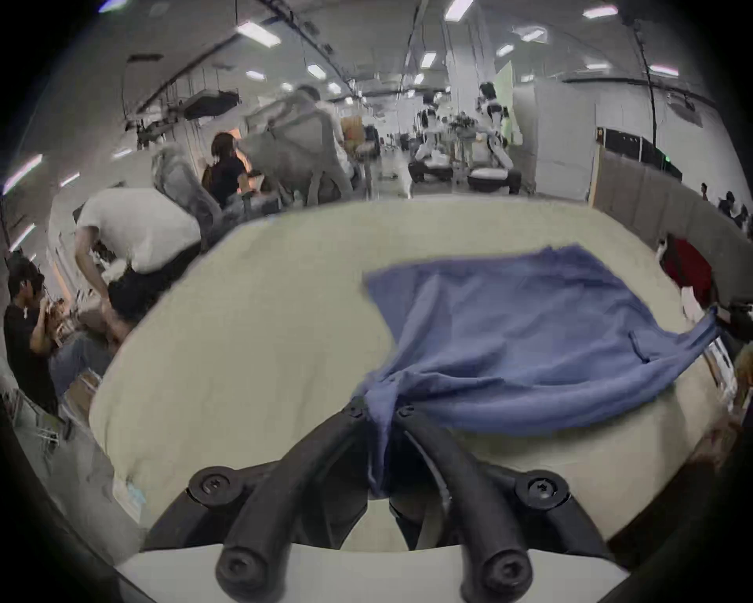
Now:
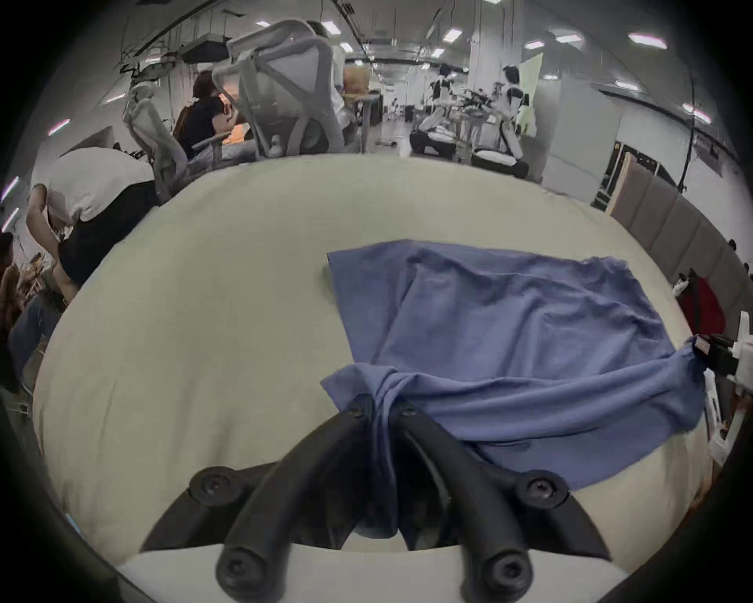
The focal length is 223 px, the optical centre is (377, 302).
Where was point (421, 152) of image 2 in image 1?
[421, 181]
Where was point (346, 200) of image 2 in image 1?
[365, 239]
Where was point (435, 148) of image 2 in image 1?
[434, 174]
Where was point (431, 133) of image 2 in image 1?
[427, 161]
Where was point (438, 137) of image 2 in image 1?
[434, 163]
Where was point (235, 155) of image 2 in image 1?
[259, 206]
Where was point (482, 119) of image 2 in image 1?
[471, 139]
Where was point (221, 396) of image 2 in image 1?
[312, 345]
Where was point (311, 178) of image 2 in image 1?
[335, 225]
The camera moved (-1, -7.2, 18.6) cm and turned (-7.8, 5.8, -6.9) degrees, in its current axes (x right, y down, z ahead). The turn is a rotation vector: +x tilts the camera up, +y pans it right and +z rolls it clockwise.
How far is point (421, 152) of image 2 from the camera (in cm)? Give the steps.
Match in image 1: (421, 181)
Lens distortion: too large to triangulate
Depth by eye ≈ 276.5 cm
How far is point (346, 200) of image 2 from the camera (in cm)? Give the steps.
Match in image 1: (365, 239)
Lens distortion: small
Corrected for the turn = (365, 239) rotated by (7.8, -5.8, 6.9) degrees = (351, 201)
Parallax in x = 351 - 346 = 5 px, too small to triangulate
Depth by eye ≈ 39.6 cm
